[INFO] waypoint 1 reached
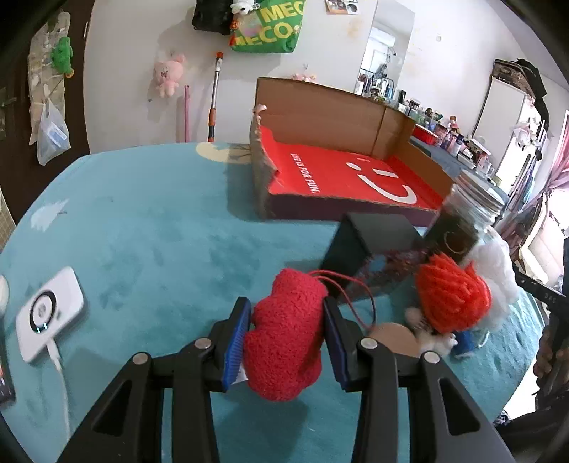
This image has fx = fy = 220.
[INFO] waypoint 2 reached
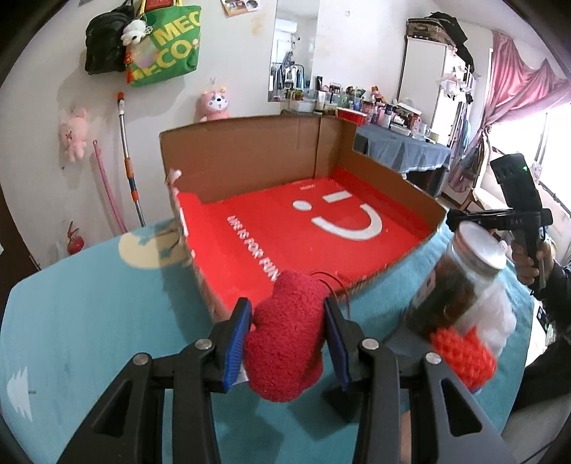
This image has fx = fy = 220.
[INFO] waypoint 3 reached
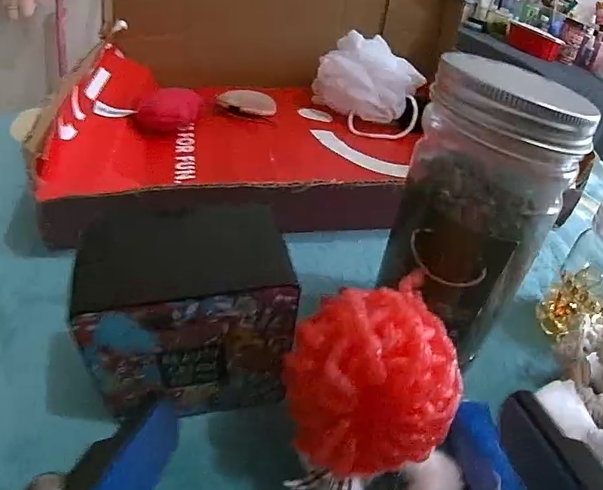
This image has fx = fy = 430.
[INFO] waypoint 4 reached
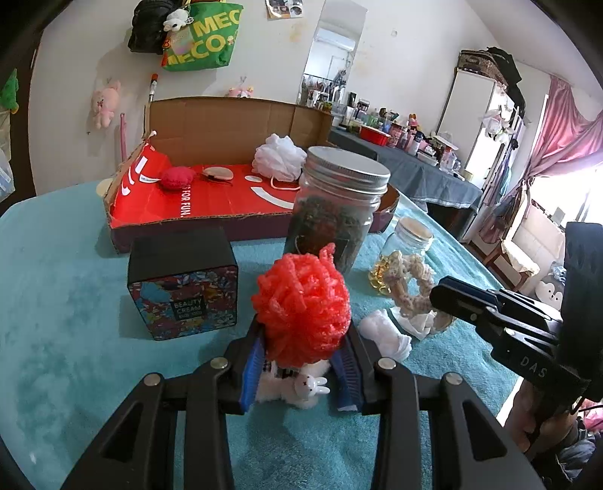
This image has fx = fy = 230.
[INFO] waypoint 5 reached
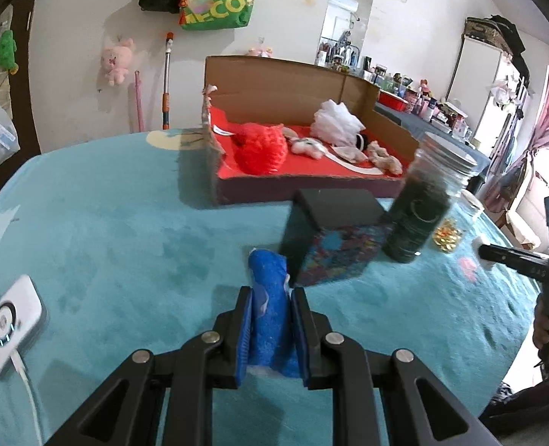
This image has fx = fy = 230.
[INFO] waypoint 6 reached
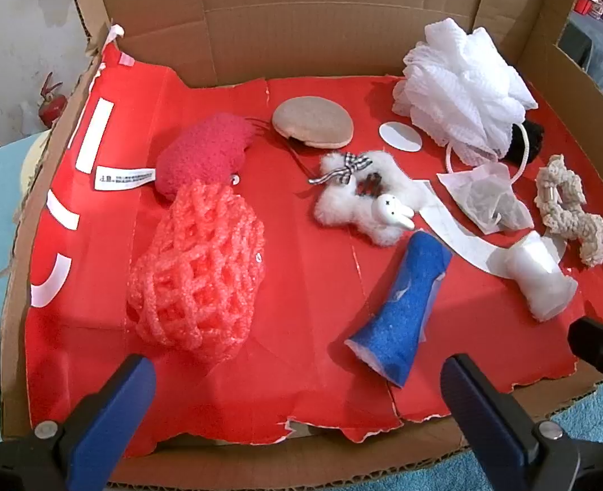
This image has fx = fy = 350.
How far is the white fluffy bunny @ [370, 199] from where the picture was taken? approx. 6.8 inches
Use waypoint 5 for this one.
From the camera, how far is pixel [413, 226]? approx. 7.5 inches
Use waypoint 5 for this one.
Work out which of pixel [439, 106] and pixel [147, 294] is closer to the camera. pixel [147, 294]
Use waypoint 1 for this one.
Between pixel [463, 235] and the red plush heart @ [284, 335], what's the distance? approx. 7.4 inches
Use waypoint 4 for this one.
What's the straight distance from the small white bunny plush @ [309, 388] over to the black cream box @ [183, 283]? approx. 3.8 inches
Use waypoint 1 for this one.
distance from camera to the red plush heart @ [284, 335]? approx. 3.9 inches
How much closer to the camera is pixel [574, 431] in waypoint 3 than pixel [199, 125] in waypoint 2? 4.9 inches
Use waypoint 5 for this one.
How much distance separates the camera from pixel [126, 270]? approx. 6.2 inches
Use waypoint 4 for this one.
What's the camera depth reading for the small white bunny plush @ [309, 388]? approx. 5.0 inches
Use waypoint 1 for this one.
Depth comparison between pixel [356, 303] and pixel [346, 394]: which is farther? pixel [356, 303]
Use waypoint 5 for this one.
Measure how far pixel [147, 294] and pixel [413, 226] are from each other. approx. 9.2 inches
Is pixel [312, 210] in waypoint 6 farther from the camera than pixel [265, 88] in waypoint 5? no
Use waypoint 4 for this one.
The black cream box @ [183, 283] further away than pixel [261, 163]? no
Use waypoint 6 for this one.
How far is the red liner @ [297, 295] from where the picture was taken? approx. 6.5 inches
